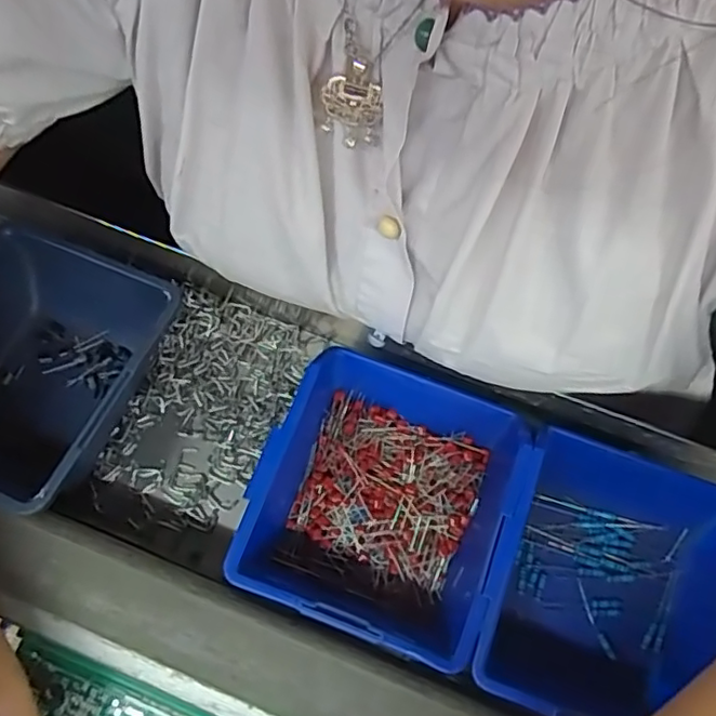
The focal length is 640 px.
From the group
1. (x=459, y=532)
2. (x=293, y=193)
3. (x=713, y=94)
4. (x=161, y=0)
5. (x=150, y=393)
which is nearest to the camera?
(x=713, y=94)

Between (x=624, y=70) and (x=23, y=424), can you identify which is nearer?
(x=624, y=70)

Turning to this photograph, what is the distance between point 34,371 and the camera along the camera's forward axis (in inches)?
15.13

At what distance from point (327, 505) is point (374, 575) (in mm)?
45

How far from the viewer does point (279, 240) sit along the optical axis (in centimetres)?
28.5

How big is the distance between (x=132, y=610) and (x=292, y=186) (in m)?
0.20

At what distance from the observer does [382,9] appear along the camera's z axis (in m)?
0.20

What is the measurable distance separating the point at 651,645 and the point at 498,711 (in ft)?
0.37

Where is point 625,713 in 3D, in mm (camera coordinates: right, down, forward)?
(137, 182, 328)

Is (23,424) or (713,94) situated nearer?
(713,94)

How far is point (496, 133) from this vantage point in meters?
0.21

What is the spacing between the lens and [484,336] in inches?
10.90

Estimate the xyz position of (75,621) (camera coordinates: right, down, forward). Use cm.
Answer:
(-12.9, 12.0, 29.2)

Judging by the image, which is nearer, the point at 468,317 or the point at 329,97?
the point at 329,97

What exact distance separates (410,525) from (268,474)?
8.9 cm

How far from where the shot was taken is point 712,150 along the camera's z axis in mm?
189

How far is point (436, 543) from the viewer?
1.134 ft

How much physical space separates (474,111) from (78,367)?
10.97 inches

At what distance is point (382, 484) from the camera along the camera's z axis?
356 millimetres

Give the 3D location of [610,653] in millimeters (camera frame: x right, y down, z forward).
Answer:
(133, 156, 339)

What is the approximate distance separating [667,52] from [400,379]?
0.21 meters

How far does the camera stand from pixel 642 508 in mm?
364

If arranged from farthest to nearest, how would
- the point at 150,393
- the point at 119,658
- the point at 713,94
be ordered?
the point at 150,393
the point at 119,658
the point at 713,94
